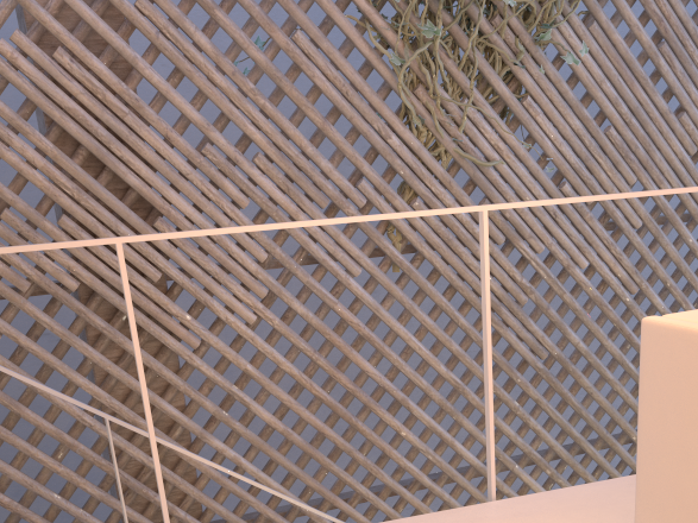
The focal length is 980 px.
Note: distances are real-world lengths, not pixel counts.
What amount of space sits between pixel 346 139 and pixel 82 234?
0.83m

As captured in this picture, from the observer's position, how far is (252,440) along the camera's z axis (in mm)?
2988

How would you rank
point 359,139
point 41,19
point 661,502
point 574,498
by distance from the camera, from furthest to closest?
point 359,139 > point 41,19 > point 574,498 > point 661,502

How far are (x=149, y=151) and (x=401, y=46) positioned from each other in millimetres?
796

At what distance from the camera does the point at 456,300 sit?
479 centimetres

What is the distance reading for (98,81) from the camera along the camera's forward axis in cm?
280

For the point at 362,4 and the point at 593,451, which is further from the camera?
the point at 593,451

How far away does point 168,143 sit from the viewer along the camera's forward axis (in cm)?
293

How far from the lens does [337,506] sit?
3.12 meters

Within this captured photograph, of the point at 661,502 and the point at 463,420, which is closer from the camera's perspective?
the point at 661,502

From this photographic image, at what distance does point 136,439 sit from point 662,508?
1.94m

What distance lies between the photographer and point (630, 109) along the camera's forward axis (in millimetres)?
3497

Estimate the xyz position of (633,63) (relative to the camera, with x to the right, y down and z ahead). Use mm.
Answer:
(917, -598, 3466)

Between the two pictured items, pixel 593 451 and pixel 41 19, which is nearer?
pixel 41 19

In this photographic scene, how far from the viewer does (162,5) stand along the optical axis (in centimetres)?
286

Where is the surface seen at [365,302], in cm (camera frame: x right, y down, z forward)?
(5, 13, 312)

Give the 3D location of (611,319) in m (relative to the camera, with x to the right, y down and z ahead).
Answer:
(0.92, 0.20, 3.51)

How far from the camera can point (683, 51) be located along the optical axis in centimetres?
354

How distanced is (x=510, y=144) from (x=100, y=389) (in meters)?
1.47

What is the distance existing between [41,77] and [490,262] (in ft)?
4.57

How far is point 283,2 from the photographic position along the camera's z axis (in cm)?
299

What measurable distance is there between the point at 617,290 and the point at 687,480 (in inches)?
92.0

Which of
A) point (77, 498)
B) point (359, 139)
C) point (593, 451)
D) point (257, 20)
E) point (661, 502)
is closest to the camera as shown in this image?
point (661, 502)
